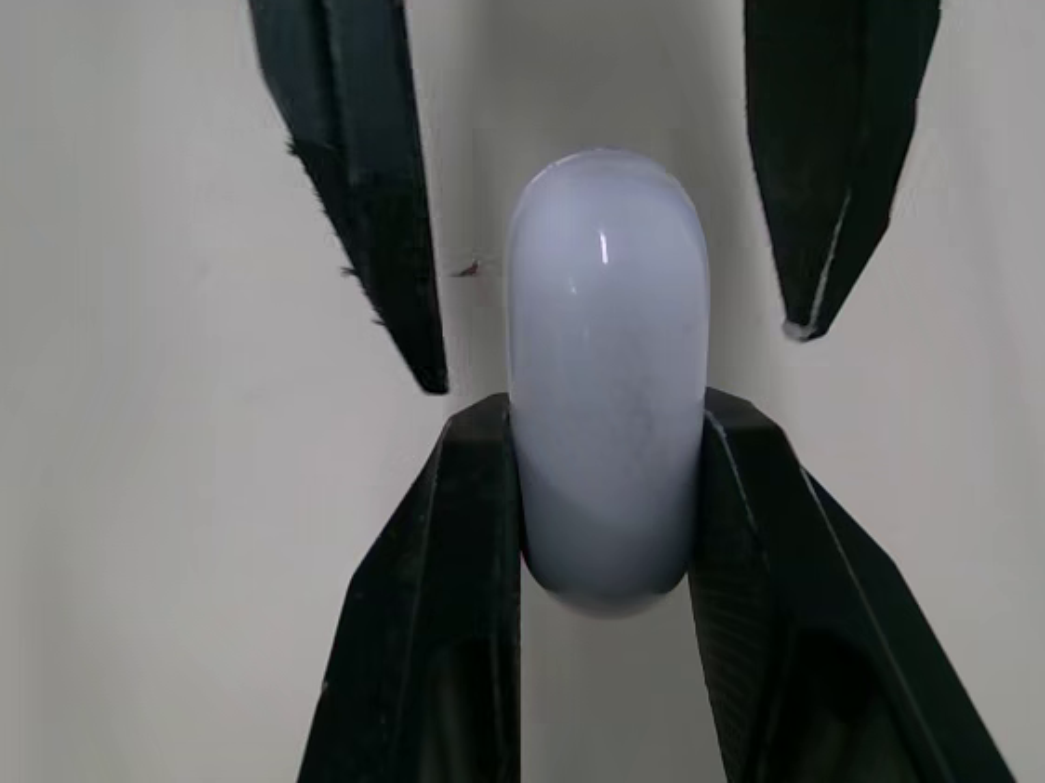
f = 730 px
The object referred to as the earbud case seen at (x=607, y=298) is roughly 51 mm long.
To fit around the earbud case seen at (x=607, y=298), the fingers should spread 21 mm.
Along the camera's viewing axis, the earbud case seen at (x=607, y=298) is 71 mm out.
